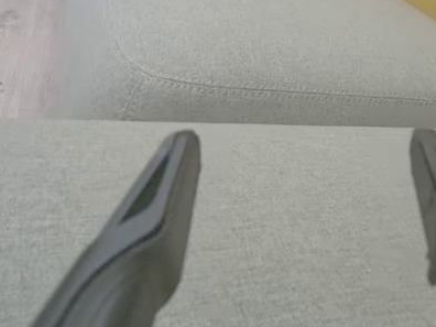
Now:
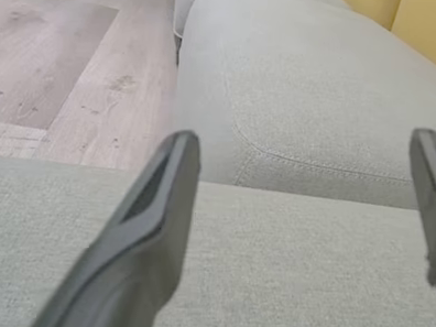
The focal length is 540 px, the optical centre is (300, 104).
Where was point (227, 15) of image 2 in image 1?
out of view
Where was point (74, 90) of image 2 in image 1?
out of view
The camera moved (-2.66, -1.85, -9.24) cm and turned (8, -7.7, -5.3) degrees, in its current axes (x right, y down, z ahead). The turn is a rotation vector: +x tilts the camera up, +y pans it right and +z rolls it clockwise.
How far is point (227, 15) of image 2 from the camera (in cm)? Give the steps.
Match in image 1: out of view, so can't triangulate
Depth: about 112.2 cm
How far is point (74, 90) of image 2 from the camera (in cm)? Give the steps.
Match in image 1: out of view, so can't triangulate
Depth: about 137.6 cm
